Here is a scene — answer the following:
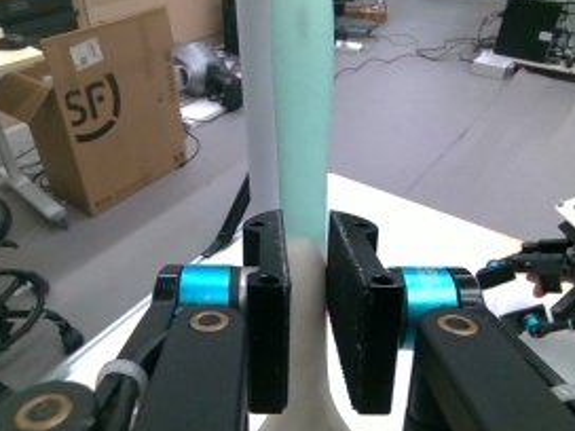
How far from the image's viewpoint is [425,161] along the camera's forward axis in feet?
7.226

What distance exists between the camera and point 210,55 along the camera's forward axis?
2632 millimetres

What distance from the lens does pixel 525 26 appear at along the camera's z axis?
2965 mm

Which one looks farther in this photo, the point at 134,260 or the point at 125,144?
the point at 125,144

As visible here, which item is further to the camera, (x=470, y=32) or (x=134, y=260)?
(x=470, y=32)

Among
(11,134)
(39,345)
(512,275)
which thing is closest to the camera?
(512,275)

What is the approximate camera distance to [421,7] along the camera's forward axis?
4.543 metres

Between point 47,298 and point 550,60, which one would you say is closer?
point 47,298

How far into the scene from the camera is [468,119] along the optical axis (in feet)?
8.441

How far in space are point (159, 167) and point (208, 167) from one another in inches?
8.77

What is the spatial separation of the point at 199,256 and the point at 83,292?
1.297 ft

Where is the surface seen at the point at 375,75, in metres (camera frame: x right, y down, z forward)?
(0.575, -0.929, 3.097)

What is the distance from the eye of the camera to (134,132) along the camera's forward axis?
1.782m

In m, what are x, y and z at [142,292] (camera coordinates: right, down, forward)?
(-0.471, 0.251, 1.458)

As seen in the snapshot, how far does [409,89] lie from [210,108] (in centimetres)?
124.6

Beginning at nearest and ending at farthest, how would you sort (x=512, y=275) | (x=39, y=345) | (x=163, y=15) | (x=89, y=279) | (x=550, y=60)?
1. (x=512, y=275)
2. (x=39, y=345)
3. (x=89, y=279)
4. (x=163, y=15)
5. (x=550, y=60)

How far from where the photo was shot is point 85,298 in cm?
142.8

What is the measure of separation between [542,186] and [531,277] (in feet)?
5.791

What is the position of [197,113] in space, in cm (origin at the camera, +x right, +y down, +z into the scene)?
(-48.9, -55.3, 247.5)

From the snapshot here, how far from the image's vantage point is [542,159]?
2.230m

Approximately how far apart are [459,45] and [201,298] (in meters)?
3.981

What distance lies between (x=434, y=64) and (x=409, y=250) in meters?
2.943

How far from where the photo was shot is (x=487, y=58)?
312.5 centimetres
